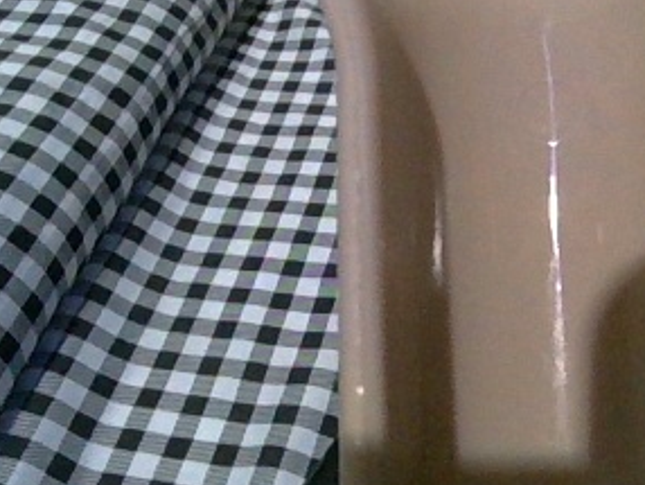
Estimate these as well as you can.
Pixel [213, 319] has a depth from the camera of 43.4cm.
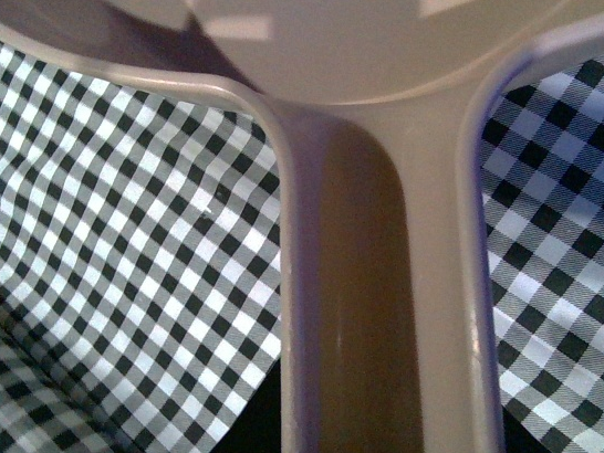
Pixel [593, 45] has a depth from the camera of 7.0cm.
